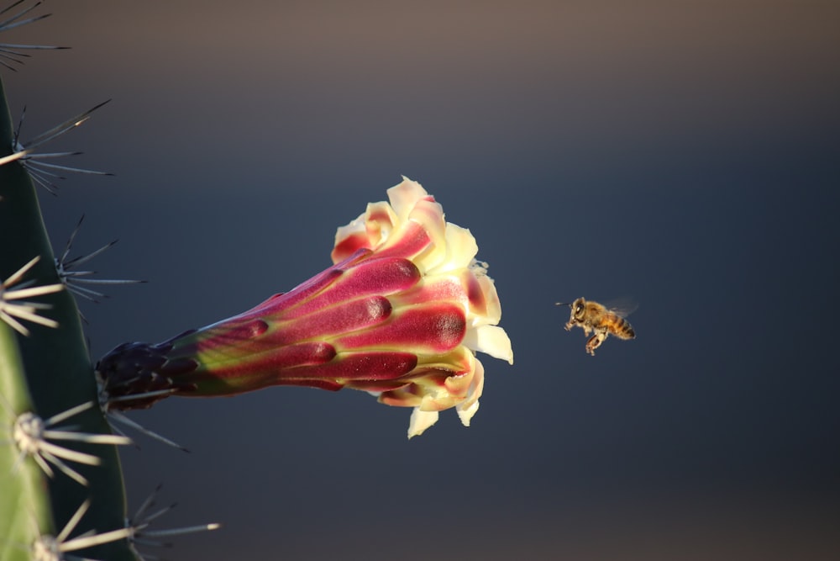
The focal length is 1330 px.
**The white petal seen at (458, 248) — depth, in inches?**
Looks like 9.4 inches.

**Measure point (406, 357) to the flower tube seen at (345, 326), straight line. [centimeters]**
roughly 1.2 centimeters

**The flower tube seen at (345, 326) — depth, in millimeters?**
Roughly 232 millimeters.

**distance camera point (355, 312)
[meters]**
Roughly 0.232 meters.

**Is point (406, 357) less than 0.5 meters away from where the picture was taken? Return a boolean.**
true

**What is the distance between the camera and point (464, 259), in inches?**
9.4 inches or so.

